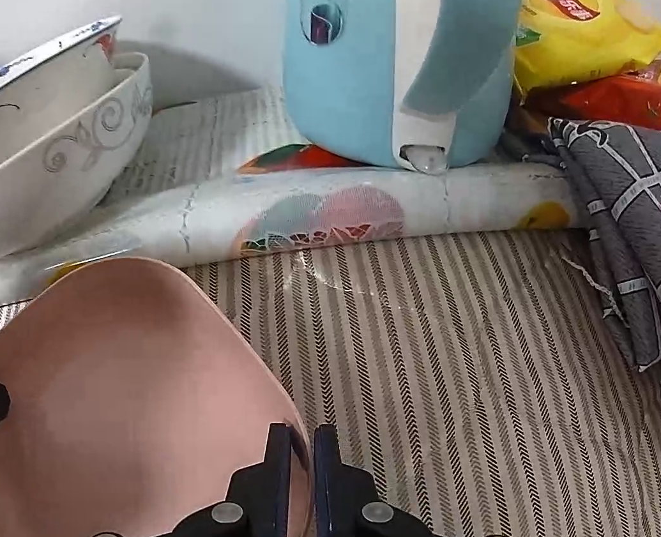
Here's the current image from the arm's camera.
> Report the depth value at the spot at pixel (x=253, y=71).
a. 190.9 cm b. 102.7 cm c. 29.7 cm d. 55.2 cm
c. 29.7 cm
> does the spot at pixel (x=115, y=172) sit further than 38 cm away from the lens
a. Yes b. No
b. No
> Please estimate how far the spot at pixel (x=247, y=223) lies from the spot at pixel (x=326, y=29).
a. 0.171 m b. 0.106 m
b. 0.106 m
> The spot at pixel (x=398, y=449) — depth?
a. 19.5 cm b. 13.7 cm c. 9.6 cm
b. 13.7 cm
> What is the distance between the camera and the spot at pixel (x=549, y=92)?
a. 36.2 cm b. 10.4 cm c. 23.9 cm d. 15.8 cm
c. 23.9 cm
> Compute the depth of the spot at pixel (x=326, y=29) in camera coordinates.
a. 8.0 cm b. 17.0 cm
b. 17.0 cm
